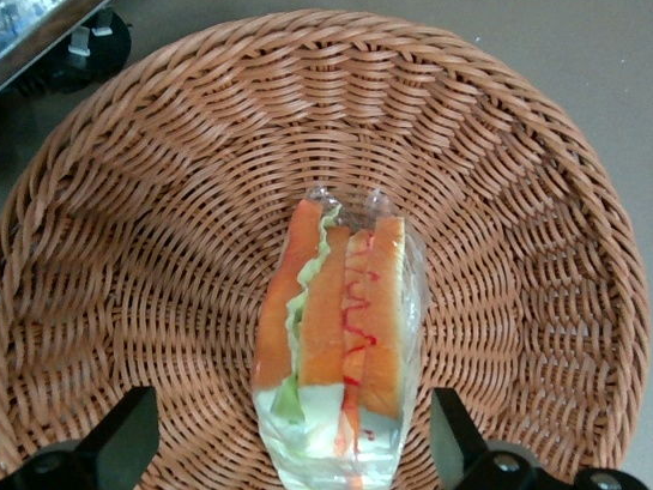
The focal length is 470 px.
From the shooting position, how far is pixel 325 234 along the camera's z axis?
19.3 centimetres

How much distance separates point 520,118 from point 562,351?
120mm

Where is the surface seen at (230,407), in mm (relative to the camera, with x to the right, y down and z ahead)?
(-49, 83, 237)

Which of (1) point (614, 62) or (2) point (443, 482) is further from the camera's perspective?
(1) point (614, 62)

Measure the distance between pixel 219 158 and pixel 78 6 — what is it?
87 millimetres

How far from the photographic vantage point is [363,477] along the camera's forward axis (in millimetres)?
169

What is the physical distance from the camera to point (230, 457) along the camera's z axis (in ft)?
0.781

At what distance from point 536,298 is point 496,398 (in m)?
0.058

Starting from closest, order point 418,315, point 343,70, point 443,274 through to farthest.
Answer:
1. point 418,315
2. point 343,70
3. point 443,274

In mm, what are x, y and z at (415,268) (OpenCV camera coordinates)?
(37, 10, 192)

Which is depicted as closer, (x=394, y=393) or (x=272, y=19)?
(x=394, y=393)

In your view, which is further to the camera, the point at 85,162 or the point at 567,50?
the point at 567,50

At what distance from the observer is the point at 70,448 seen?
0.379 ft

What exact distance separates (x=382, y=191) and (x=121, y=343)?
0.150 meters

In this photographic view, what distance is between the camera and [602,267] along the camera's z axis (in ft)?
0.698

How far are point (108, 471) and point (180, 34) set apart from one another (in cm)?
20.3

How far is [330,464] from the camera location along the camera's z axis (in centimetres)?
15.1

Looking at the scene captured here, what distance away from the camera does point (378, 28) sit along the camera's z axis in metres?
0.194

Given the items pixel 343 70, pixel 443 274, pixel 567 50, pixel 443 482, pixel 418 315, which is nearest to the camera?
pixel 443 482

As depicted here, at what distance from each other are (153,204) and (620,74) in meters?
0.268

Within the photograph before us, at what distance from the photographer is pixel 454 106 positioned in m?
0.214

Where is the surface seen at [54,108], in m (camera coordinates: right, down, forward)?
(-0.134, -0.067, 0.230)

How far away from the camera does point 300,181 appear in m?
0.235
